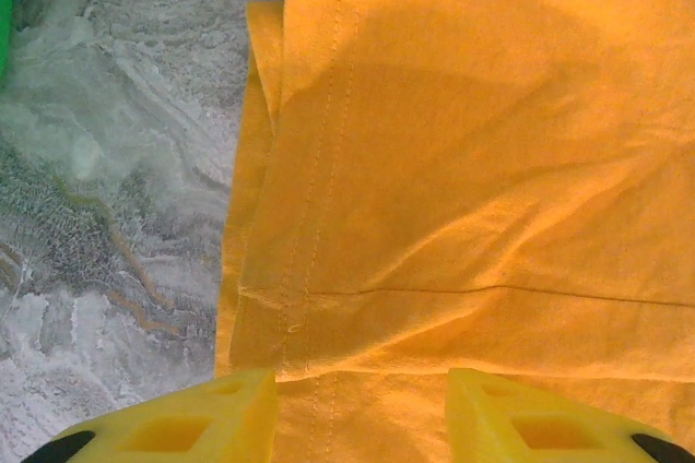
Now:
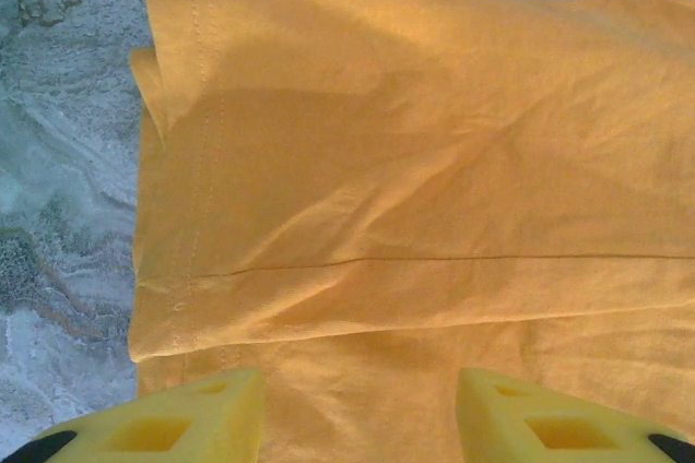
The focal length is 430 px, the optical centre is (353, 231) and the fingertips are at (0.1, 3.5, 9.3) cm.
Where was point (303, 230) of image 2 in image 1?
[444, 247]
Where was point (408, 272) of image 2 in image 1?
[559, 309]
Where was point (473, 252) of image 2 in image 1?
[642, 295]
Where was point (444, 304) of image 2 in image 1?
[601, 353]
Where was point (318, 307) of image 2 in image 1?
[446, 339]
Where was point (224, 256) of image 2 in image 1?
[349, 269]
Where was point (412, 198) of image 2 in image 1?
[570, 219]
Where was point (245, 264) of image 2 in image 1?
[373, 283]
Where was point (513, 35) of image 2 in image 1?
out of view
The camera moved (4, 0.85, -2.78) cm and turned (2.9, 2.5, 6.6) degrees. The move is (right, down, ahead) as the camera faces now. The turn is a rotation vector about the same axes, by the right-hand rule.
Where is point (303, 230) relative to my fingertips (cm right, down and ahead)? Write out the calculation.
Same point in image 1: (444, 247)
Lens distortion: small
Corrected for the turn = (444, 247) rotated by (-2.9, -2.5, -6.6) degrees = (427, 259)
Parallax in x = 427 - 303 = 124 px
Pixels from centre = 427 - 353 = 74 px
Depth = (focal length * move right - pixels from centre * move ahead) / parallax = (430 * 4 - 74 * (-2.78)) / 124 = (1720 - (-205.72)) / 124 = 1925.72 / 124 = 15.5 cm
Right of the camera = (x - centre x) * depth / focal length = (303 - 353) * 15.5 / 430 = -1.8 cm
Down from the camera = (y - centre y) * depth / focal length = (230 - 231) * 15.5 / 430 = 0.0 cm
From the fingertips = (right, down, depth) - fingertips = (-1.8, 0.0, 15.5) - (0.1, 3.5, 9.3) = (-1.9, -3.5, 6.2) cm
If I closed now, would that point be between the fingertips? no
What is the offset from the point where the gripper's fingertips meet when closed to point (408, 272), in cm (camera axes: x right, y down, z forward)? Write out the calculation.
Same point in image 1: (559, 309)
Lens distortion: small
Corrected for the turn = (559, 309) rotated by (-2.9, -2.5, -6.6) degrees = (547, 307)
Parallax in x = 547 - 408 = 139 px
Pixels from centre = 547 - 353 = 194 px
Depth = (focal length * move right - pixels from centre * move ahead) / parallax = (430 * 4 - 194 * (-2.78)) / 139 = (1720 - (-539.32)) / 139 = 2259.32 / 139 = 16.3 cm
Right of the camera = (x - centre x) * depth / focal length = (408 - 353) * 16.3 / 430 = 2.1 cm
Down from the camera = (y - centre y) * depth / focal length = (272 - 231) * 16.3 / 430 = 1.6 cm
From the fingertips = (right, down, depth) - fingertips = (2.1, 1.6, 16.3) - (0.1, 3.5, 9.3) = (2.0, -1.9, 7.0) cm
If I closed now, would that point be between the fingertips? no
